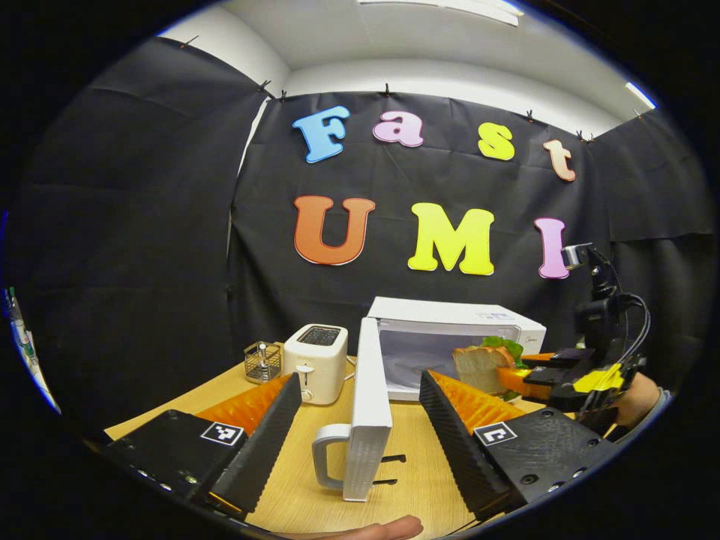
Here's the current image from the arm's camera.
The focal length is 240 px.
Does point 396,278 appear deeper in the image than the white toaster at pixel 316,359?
yes

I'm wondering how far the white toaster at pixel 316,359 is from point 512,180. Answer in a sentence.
The direct distance between point 512,180 and the white toaster at pixel 316,359 works out to 41.7 inches.

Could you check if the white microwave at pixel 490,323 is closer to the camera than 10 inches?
no

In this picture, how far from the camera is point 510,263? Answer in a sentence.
The camera is separated from point 510,263 by 31.7 inches.

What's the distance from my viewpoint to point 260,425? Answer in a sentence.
The picture puts point 260,425 at a depth of 3.0 inches.

